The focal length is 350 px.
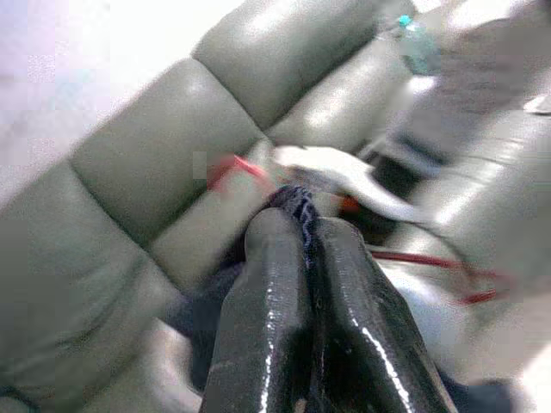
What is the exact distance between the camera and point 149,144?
92.7cm

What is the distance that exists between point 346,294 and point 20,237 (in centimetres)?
105.3

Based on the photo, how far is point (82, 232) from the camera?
2.976 feet

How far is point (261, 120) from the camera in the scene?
973 millimetres

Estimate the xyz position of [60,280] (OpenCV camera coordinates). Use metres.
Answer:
(-0.558, 0.190, 0.877)

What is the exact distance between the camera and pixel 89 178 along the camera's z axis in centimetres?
93.0

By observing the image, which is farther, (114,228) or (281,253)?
(114,228)

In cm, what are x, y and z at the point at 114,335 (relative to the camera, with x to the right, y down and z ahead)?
(-42.9, 33.6, 89.4)

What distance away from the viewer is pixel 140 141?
3.034 ft

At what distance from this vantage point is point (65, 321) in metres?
0.88

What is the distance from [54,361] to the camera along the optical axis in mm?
866

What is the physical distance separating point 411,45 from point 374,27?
0.12 meters

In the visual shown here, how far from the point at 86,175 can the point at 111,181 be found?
70 mm

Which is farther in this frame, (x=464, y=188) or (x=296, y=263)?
(x=464, y=188)

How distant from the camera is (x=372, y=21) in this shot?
97.5 centimetres

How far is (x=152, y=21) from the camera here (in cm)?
104.6

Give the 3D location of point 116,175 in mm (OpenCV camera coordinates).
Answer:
(-437, -82, 927)

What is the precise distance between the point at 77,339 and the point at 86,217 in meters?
0.31

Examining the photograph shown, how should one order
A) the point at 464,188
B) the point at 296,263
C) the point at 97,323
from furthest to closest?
the point at 97,323 > the point at 464,188 > the point at 296,263

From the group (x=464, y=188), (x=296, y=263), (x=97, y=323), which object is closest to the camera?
(x=296, y=263)

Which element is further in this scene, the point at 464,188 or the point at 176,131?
the point at 176,131

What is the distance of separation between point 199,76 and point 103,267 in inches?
22.28

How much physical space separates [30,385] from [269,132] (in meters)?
0.90
